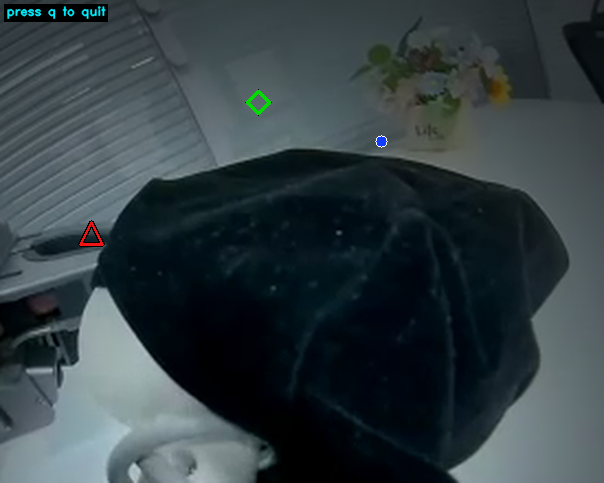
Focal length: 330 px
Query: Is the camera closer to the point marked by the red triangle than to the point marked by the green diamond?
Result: yes
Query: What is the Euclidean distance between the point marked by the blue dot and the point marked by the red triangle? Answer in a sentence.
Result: That's roughly 26.2 inches.
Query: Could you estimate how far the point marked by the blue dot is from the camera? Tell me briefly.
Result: Roughly 29.0 inches from the viewpoint.
